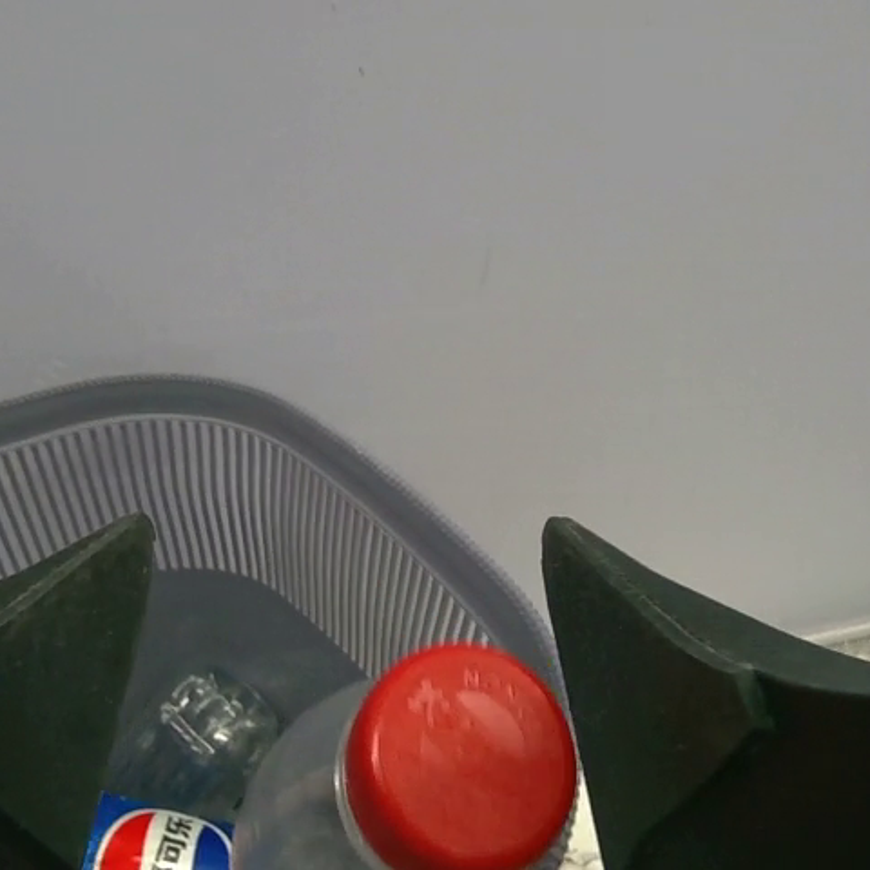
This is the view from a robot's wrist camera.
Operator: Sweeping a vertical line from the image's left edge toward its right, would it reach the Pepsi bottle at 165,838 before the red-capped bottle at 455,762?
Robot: Yes
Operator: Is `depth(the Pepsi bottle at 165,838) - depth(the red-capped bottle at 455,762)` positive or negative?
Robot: Positive
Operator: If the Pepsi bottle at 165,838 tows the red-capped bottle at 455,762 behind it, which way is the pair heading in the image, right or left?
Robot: Left
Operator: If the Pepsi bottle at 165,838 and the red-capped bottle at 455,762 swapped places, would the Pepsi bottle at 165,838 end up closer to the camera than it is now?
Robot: Yes
